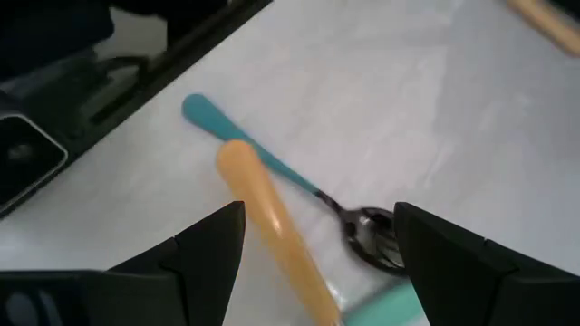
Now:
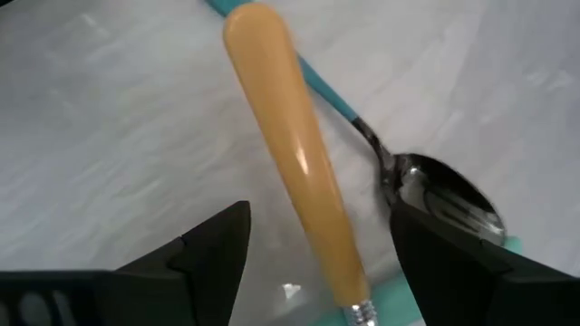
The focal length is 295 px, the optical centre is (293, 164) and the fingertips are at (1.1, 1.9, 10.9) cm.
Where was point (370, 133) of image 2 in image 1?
[329, 199]
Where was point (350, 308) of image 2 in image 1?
out of view
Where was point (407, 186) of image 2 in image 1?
[361, 233]
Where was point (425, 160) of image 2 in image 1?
[372, 212]
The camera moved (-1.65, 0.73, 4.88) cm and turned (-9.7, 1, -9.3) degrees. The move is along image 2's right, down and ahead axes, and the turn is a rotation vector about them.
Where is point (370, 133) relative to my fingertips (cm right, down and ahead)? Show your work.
Match in image 1: (329, 199)
Lens distortion: small
Without the rotation = (329, 199) rotated by (9.7, -1, 9.3) degrees = (322, 154)
Disparity in x = 322 - 370 = -48 px
Pixels from centre = 322 - 293 = 29 px
Depth = (focal length · move right - pixels from centre · move ahead) / disparity = (295 · (-1.65) - 29 · 4.88) / (-48) = (-486.75 - 141.52) / (-48) = -628.27 / (-48) = 13.1 cm
Right of the camera = (x - centre x) · depth / focal length = (370 - 293) · 13.1 / 295 = 3.4 cm
Down from the camera = (y - centre y) · depth / focal length = (133 - 164) · 13.1 / 295 = -1.4 cm
From the fingertips = (right, down, depth) - fingertips = (3.4, -1.4, 13.1) - (1.1, 1.9, 10.9) = (2.3, -3.3, 2.2) cm
Between the fingers? no
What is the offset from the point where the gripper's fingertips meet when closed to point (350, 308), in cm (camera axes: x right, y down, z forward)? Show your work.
Match in image 1: out of view, so can't triangulate
Depth ≈ 10.0 cm
Right of the camera = (x - centre x) · depth / focal length = (350 - 293) · 10.0 / 295 = 1.9 cm
Down from the camera = (y - centre y) · depth / focal length = (308 - 164) · 10.0 / 295 = 4.9 cm
From the fingertips = (right, down, depth) - fingertips = (1.9, 4.9, 10.0) - (1.1, 1.9, 10.9) = (0.8, 3.0, -0.9) cm
Between the fingers? no
